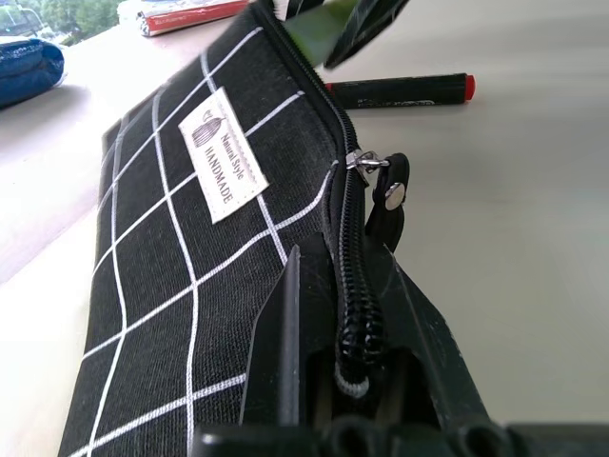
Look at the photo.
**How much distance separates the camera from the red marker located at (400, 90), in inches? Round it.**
Approximately 10in.

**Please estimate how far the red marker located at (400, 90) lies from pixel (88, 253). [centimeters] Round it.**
Approximately 20cm.

